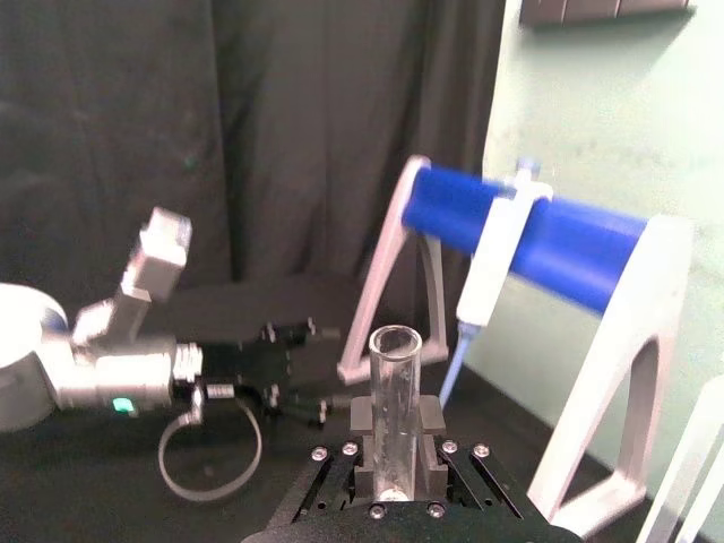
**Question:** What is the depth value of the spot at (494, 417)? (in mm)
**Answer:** 523

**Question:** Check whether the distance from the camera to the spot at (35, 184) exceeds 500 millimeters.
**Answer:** Yes.

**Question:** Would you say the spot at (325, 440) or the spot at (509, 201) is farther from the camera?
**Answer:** spot at (325, 440)

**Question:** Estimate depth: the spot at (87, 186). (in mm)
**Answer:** 654

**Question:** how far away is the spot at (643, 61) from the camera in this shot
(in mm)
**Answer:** 644

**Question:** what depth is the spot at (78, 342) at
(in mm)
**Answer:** 319

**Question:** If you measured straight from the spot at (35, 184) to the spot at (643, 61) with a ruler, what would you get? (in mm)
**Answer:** 894

